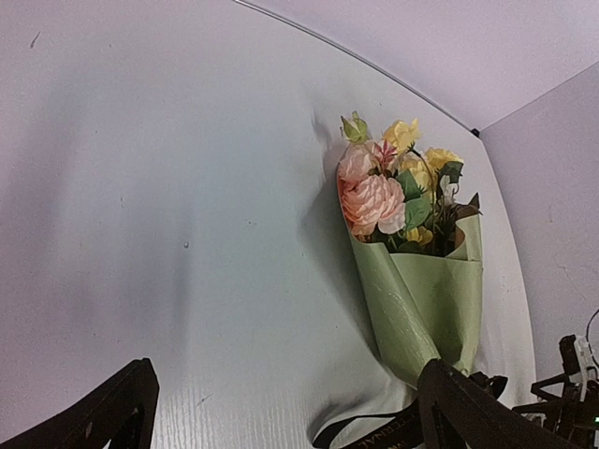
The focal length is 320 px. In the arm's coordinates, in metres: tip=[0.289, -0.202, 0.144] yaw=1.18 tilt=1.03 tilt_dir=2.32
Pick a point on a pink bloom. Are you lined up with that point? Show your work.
Pink bloom: at (372, 201)
Going straight down, the gripper lands at: (177, 364)
Gap right in the picture ~ 0.147 m
Gap up in the picture ~ 0.149 m
Picture right, in the arm's axes = (cos(yaw), sin(yaw)) = (cos(1.18), sin(1.18)) = (0.381, 0.925)
Picture up, in the arm's axes = (-sin(yaw), cos(yaw)) = (-0.925, 0.381)
Move = gap right * picture right + gap up * picture up = 0.147 * (0.381, 0.925) + 0.149 * (-0.925, 0.381) = (-0.082, 0.193) m
Goal = tip + move = (0.289, -0.202) + (-0.082, 0.193) = (0.207, -0.009) m
Distance to move = sqrt((-0.082)**2 + 0.193**2) = 0.210 m
Lined up (within 0.02 m)? 0.210 >= 0.02, so no
